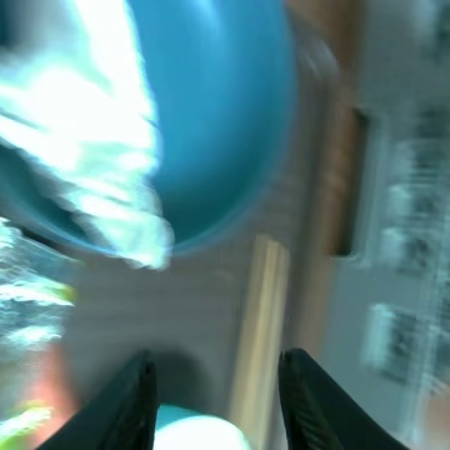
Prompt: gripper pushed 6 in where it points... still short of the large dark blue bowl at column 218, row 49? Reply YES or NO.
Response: YES

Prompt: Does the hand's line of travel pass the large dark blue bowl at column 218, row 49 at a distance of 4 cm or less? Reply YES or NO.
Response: NO

